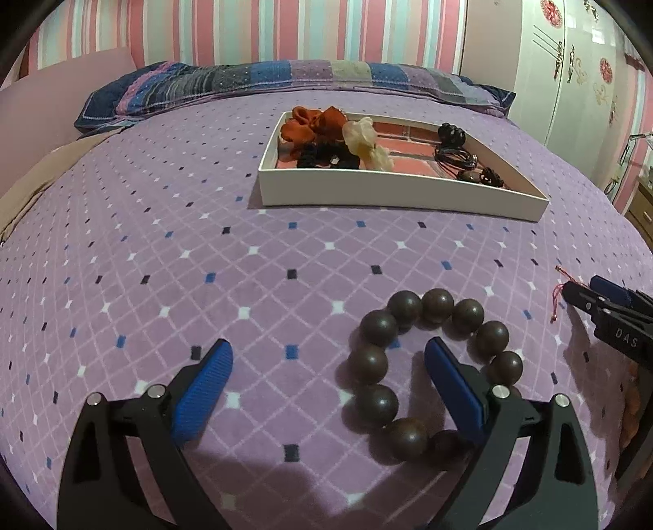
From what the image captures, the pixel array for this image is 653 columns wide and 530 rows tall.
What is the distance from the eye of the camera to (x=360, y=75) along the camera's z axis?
0.795 m

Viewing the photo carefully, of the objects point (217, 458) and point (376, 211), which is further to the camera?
point (376, 211)

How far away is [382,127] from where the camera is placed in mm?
371

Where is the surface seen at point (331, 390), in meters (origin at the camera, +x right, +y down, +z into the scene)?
(0.002, 0.056, 0.106)

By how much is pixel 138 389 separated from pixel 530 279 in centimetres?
28.0

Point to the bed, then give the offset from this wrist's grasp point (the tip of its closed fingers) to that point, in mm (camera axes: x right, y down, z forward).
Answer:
(163, 253), offset (-126, -46, 33)

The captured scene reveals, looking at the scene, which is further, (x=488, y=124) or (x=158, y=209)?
(x=488, y=124)

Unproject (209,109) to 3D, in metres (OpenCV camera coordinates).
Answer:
(-0.370, -0.497, 0.615)

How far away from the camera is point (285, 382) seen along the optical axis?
0.108 meters

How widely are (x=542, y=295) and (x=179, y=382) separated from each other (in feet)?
0.781

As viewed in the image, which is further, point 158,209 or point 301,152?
point 301,152

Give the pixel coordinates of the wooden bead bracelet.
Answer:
[437,306]

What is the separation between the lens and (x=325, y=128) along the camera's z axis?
0.255 m

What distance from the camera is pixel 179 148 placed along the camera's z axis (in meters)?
0.350

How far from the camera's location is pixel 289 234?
18.3 cm

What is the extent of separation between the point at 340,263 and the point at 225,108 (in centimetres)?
71.1

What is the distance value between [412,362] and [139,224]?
25.3cm

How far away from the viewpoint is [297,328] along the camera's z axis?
12.8 centimetres

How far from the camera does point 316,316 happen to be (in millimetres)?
134
